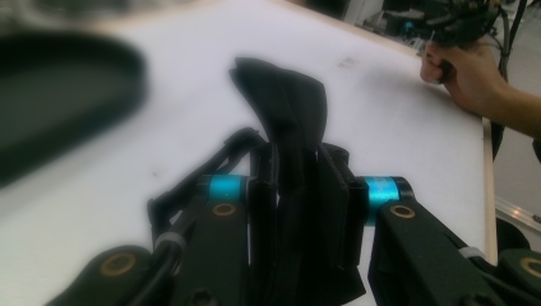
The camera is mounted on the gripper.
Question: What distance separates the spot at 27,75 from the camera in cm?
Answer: Approximately 28.5 centimeters.

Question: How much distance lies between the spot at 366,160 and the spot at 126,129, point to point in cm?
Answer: Looks like 23.7 centimeters.

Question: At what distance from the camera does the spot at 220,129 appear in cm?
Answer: About 28.0 centimeters.

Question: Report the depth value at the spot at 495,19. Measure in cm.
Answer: Around 32.6 centimeters.

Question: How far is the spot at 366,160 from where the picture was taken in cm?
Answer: 28.5 centimeters from the camera.

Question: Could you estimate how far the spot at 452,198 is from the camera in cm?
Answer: Depth: 26.9 centimeters.

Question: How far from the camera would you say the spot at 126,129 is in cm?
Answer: The camera is 25.7 centimeters from the spot at 126,129.

